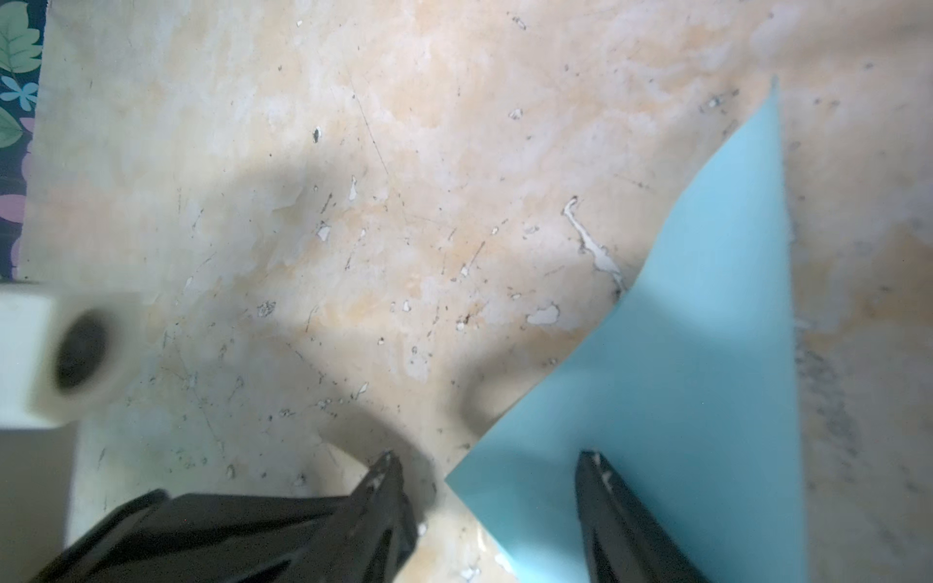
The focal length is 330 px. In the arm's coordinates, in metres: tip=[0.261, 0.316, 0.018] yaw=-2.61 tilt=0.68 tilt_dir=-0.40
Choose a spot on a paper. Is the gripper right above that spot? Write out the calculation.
Paper: at (672, 391)
Spot straight below the gripper: (496, 456)
Offset right in the picture ≈ 0.049 m
Offset up in the picture ≈ 0.026 m
Picture right, in the arm's axes = (cos(yaw), sin(yaw)) = (cos(-2.61), sin(-2.61)) = (-0.862, -0.507)
Picture up, in the arm's axes = (-sin(yaw), cos(yaw)) = (0.507, -0.862)
Move = offset right × picture right + offset up × picture up = 0.049 × (-0.862, -0.507) + 0.026 × (0.507, -0.862) = (-0.029, -0.047) m
New position = tip + move = (0.261, 0.316) + (-0.029, -0.047) = (0.232, 0.269) m
Distance to move = √((-0.029)² + (-0.047)²) = 0.055 m
Lined up (within 0.02 m)? 0.055 ≥ 0.02, so no
